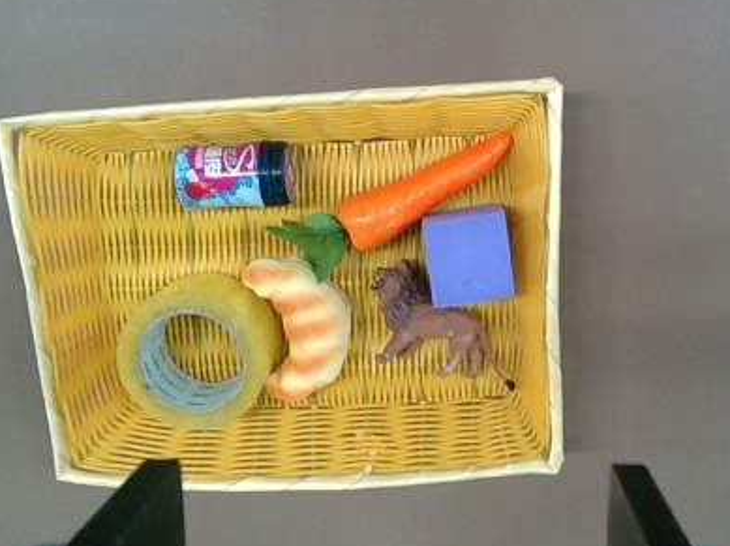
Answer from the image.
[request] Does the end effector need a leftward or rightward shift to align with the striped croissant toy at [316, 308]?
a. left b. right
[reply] a.
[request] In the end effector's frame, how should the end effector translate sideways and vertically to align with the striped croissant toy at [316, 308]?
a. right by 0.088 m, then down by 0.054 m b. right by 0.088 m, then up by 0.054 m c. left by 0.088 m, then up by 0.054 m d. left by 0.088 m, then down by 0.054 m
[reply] d.
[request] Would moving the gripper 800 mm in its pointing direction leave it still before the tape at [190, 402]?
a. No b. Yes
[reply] a.
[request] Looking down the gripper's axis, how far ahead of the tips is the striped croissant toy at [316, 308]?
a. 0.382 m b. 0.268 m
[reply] a.
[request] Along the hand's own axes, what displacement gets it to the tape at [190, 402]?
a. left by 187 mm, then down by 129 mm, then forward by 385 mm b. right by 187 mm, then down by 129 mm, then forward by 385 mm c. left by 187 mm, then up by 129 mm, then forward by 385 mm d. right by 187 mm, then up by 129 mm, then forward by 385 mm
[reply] a.
